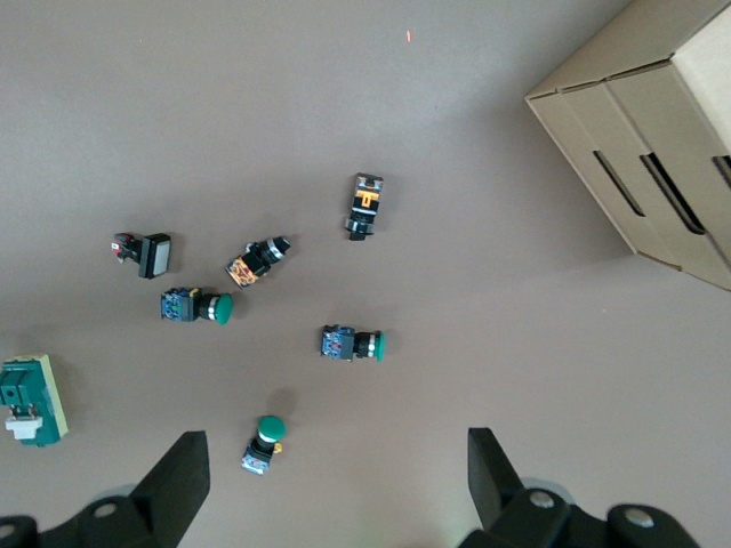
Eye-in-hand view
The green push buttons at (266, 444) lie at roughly 0.590 metres from the camera.
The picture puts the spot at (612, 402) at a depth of 0.611 metres.
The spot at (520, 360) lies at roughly 0.590 metres from the camera.
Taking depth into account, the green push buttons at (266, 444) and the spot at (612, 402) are 0.480 metres apart.
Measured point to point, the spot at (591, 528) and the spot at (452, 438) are 0.557 metres apart.
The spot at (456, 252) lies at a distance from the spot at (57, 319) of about 0.515 metres.
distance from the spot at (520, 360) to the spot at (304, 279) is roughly 0.305 metres
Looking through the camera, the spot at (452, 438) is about 0.625 metres away.
